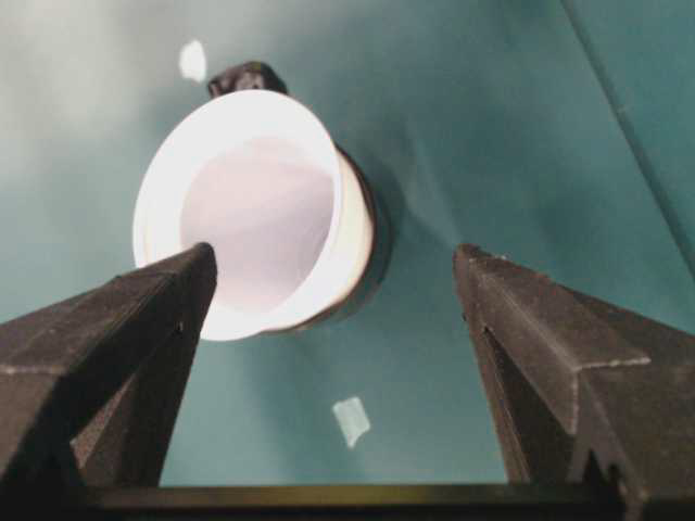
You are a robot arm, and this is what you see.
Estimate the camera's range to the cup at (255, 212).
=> 26.8 centimetres
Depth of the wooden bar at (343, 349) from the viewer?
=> I can't find the wooden bar in this picture.
